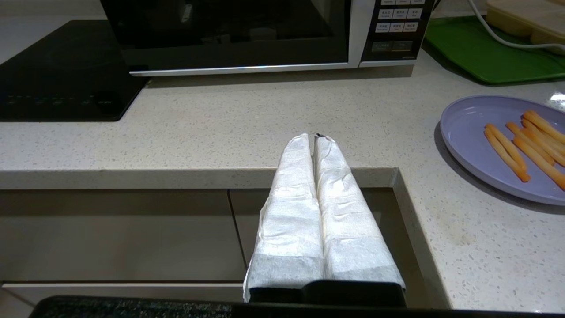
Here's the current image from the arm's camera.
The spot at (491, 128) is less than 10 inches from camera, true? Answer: No.
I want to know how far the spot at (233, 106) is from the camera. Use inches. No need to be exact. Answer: 17 inches.
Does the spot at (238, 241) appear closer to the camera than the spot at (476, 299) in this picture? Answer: No.
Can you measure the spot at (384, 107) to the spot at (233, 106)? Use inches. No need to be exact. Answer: 9 inches or so.
